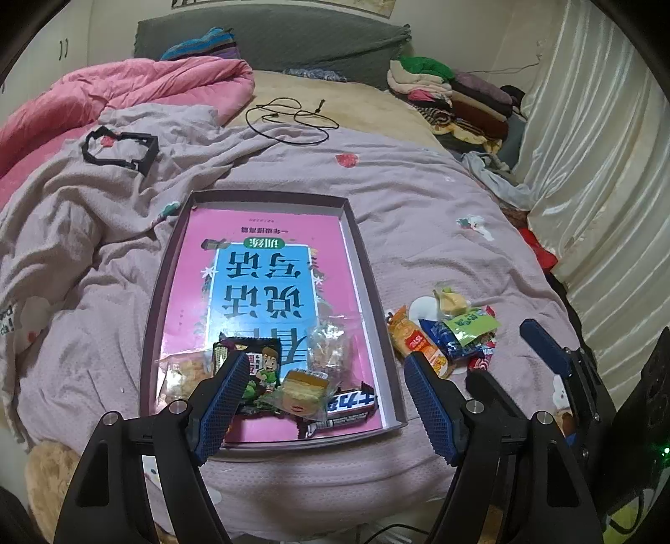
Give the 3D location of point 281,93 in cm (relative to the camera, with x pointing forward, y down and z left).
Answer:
(87.1, -82.7, 20.6)

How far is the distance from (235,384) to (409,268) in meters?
0.289

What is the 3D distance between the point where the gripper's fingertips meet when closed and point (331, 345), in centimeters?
8.7

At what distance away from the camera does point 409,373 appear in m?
0.109

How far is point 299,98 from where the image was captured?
840 mm

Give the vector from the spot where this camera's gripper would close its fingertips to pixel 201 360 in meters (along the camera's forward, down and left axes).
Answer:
(0.063, 0.028, 0.108)

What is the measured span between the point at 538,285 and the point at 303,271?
1.448 feet

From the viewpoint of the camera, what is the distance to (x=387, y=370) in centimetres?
23.5

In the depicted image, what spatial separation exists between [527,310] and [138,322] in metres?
0.578

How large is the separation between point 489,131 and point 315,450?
6.699 feet

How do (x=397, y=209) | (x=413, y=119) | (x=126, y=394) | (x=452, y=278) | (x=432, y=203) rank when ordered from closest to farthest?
1. (x=126, y=394)
2. (x=452, y=278)
3. (x=397, y=209)
4. (x=432, y=203)
5. (x=413, y=119)

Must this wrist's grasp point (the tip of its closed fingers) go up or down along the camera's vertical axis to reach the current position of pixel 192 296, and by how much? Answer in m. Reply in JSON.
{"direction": "up", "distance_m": 0.024}

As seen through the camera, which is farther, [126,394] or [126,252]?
[126,252]

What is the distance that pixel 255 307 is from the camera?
0.258m

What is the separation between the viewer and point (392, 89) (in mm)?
1450

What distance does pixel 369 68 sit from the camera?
1420mm

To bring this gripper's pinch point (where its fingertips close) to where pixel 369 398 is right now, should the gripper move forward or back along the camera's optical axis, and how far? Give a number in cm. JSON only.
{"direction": "forward", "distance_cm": 7.8}

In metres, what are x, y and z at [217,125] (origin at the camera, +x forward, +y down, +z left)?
(0.499, -0.394, 0.273)

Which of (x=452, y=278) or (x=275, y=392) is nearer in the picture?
(x=275, y=392)

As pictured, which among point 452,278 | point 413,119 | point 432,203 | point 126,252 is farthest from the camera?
point 413,119

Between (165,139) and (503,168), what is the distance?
1.790 metres

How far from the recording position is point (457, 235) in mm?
405

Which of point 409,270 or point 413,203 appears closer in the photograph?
point 409,270

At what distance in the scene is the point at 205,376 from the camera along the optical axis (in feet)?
0.589

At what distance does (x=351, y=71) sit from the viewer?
1434 mm

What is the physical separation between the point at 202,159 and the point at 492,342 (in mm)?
547

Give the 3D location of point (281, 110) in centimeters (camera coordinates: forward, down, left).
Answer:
(70.1, -58.3, 16.0)
